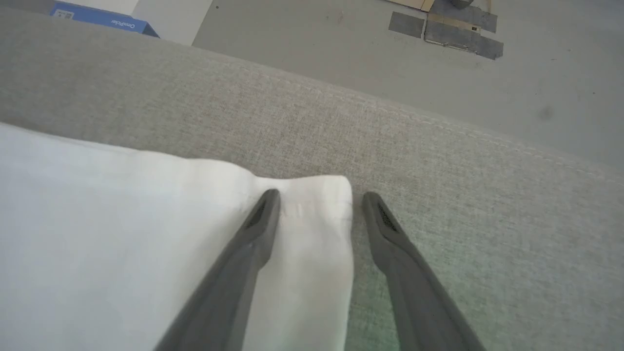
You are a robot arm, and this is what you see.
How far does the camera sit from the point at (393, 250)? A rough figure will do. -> 8 centimetres from the camera.
